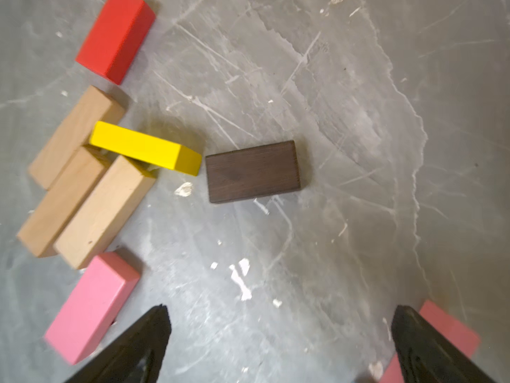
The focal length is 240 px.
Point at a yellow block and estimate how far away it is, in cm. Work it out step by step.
Position in the image: (168, 154)
Endpoints: (142, 160), (149, 136)
Span in the image = √((149 − 142)² + (160 − 136)²) = 25 px
Actual span ≈ 1.5 cm
Distance from the camera = focal length × actual span / span in the image = 240 × 1.5 / 25 = 14.4 cm
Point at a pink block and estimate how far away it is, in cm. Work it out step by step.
Position in the image: (96, 300)
Endpoints: (70, 294), (112, 321)
Span in the image = √((112 − 70)² + (321 − 294)²) = 50 px
Actual span ≈ 3.2 cm
Distance from the camera = focal length × actual span / span in the image = 240 × 3.2 / 50 = 15.4 cm
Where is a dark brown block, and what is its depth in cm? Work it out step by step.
Position in the image: (258, 171)
Endpoints: (208, 181), (297, 164)
Span in the image = √((297 − 208)² + (181 − 164)²) = 91 px
Actual span ≈ 6.0 cm
Distance from the camera = focal length × actual span / span in the image = 240 × 6.0 / 91 = 15.8 cm
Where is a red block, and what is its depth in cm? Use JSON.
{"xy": [119, 30], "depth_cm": 17.9}
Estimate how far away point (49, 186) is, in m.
0.173
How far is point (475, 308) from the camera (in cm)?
14.2
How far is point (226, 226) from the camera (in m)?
0.166
